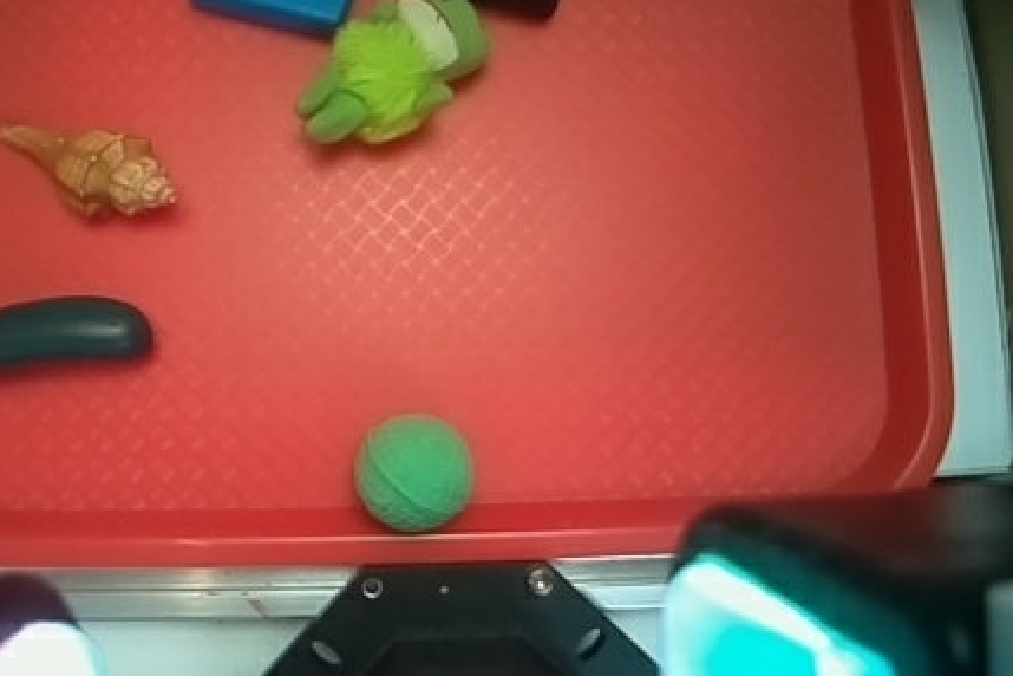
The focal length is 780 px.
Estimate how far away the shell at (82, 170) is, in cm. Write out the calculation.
True span ≈ 2.9 cm
Edge pixels: (79, 212), (86, 132)
Span in the image = sqrt((86 - 79)^2 + (212 - 132)^2) = 80 px
Distance = focal length * true span / span in the image = 780 * 2.9 / 80 = 28.3 cm
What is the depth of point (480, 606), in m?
0.27
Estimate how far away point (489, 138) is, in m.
0.30
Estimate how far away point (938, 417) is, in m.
0.29
